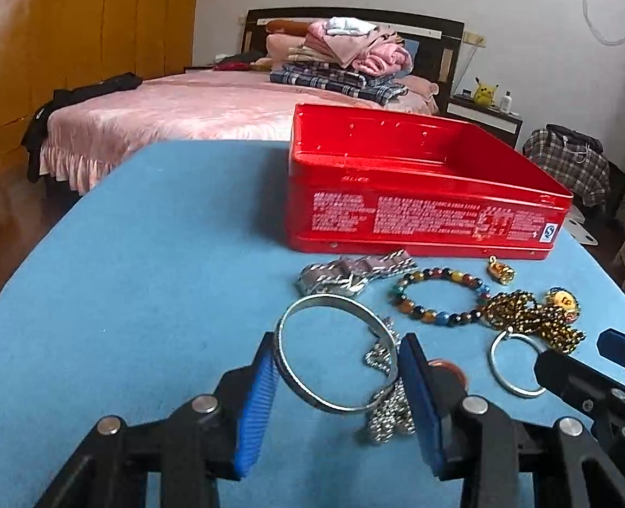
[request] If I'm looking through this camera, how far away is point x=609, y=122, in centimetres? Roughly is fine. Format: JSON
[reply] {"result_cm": 148}
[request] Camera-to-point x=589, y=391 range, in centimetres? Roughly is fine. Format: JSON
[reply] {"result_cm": 9}
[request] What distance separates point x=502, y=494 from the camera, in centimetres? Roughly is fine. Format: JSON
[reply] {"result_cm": 4}
